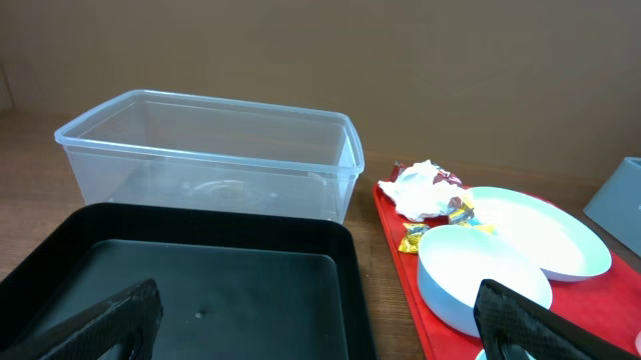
If only the left half of the picture were blacked out, would the red tray located at x=597, y=303 be mostly blacked out too? Answer in JSON. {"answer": "no"}
Turn this picture through a full turn: is the bowl located at x=466, y=256 then on the right or left of it? Answer in JSON. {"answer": "right"}
